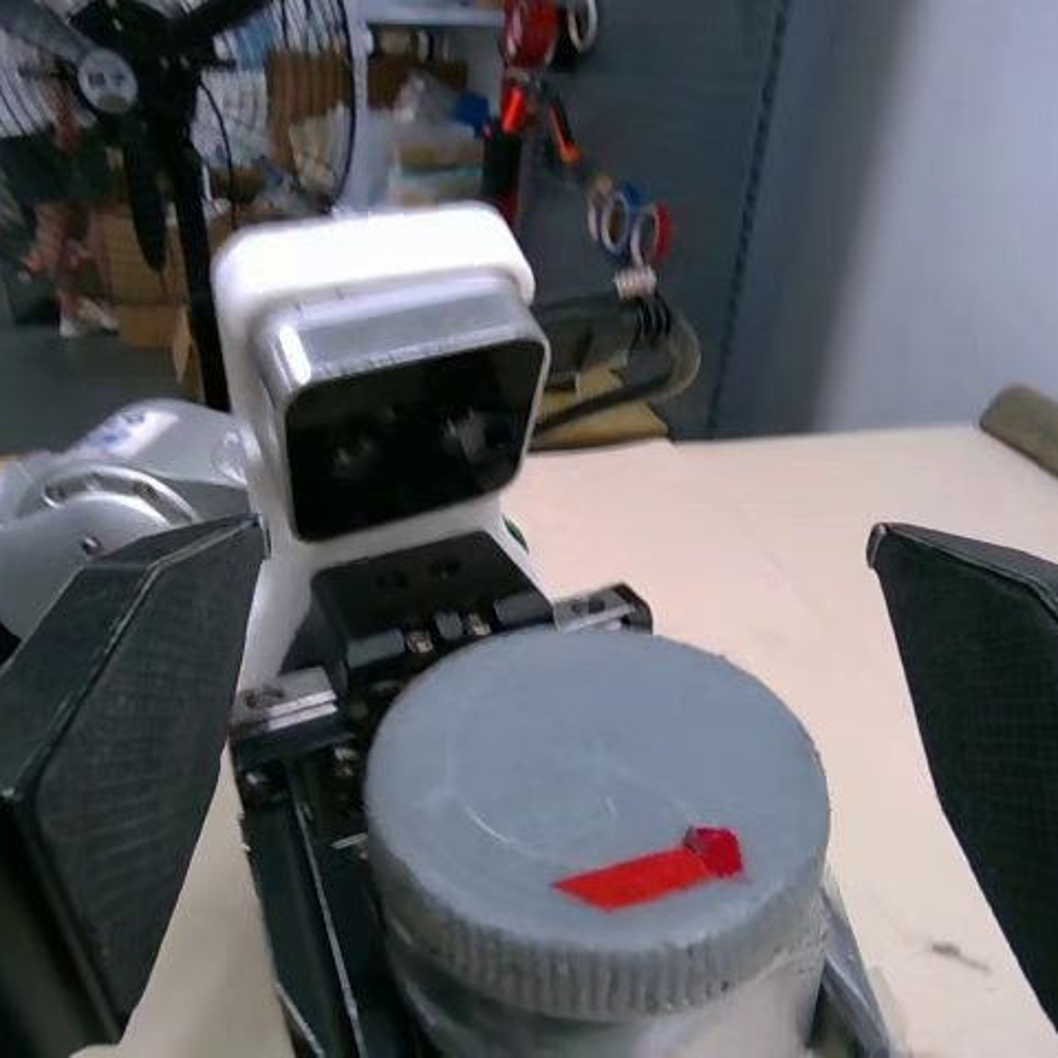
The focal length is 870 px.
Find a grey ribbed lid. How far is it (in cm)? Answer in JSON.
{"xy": [545, 759], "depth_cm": 8.2}
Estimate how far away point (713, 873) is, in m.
0.074
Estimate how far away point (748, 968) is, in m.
0.072
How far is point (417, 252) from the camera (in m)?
0.127
